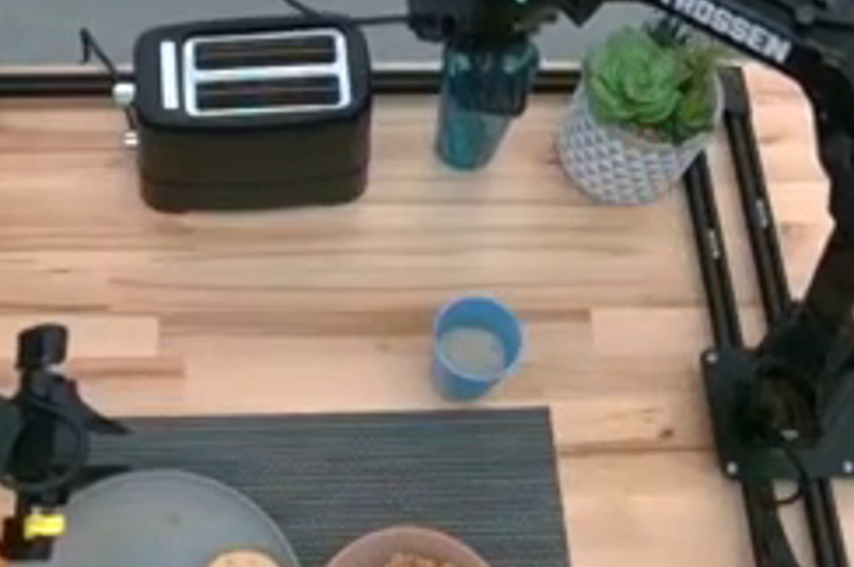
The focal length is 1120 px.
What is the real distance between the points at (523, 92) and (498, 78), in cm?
2.4
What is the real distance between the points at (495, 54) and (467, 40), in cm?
3.5
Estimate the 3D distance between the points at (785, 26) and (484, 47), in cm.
27.5
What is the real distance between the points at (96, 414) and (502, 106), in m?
0.415
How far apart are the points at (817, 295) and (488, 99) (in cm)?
29.3
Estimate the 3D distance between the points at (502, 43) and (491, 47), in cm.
0.9
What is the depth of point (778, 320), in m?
0.918
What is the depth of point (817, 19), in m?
0.693
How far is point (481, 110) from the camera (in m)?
0.917
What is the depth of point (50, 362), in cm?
86.8
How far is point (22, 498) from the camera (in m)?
0.855
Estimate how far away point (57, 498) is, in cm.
85.6
